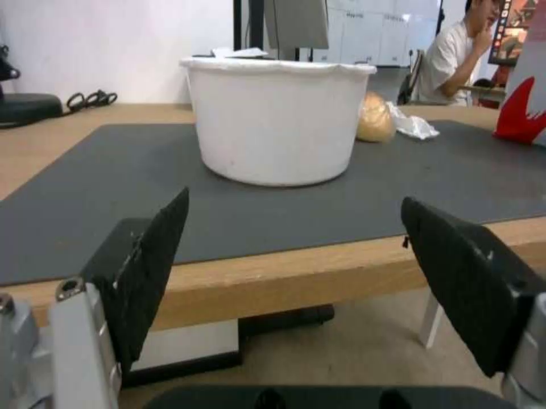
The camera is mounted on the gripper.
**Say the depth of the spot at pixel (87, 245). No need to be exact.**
21 centimeters

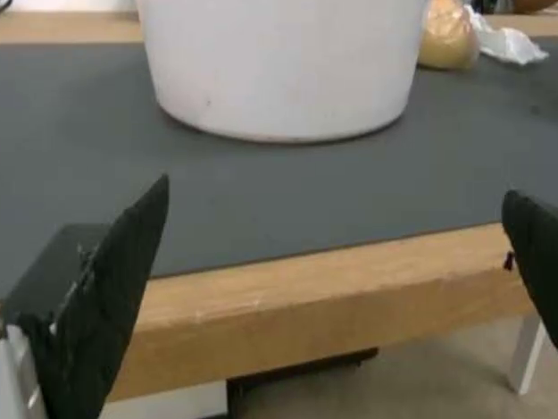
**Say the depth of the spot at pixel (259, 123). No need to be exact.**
27 centimeters

